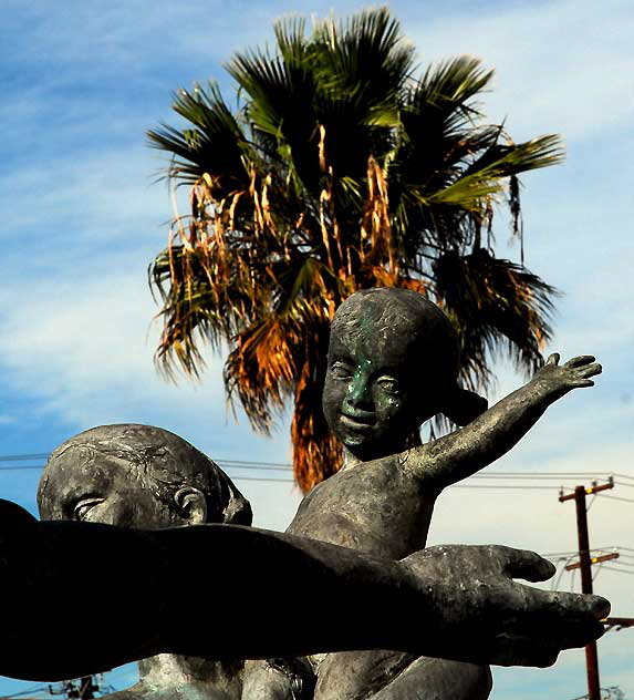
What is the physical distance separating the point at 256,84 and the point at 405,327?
448 inches

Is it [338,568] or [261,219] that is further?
[261,219]

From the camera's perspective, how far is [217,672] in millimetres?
5156

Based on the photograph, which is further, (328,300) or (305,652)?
(328,300)

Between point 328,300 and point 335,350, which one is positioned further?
point 328,300

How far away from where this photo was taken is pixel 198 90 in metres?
17.3

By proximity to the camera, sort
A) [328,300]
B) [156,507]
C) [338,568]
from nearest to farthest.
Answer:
[338,568] → [156,507] → [328,300]

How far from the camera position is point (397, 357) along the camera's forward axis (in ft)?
18.5

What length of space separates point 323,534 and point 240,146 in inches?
477

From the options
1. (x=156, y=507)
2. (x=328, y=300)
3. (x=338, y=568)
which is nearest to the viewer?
(x=338, y=568)

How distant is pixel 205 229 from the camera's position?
16.8 meters

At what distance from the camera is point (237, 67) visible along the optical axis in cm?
1692

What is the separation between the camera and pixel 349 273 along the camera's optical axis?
16141 mm

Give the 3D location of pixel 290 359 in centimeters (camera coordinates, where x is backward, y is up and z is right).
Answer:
(-1627, -9, -24)

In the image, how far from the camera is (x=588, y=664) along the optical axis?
1026 inches

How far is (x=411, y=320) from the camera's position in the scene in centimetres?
567

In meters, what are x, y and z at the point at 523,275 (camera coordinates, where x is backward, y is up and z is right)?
(-17.25, 0.72, 1.98)

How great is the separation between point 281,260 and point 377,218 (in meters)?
1.20

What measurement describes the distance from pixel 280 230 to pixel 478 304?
1.97 m

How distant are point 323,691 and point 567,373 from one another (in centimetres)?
125

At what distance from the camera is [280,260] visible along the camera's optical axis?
1675 cm

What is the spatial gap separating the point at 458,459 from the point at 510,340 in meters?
11.7

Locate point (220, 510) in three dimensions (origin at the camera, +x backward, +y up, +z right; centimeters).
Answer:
(-524, -47, -28)
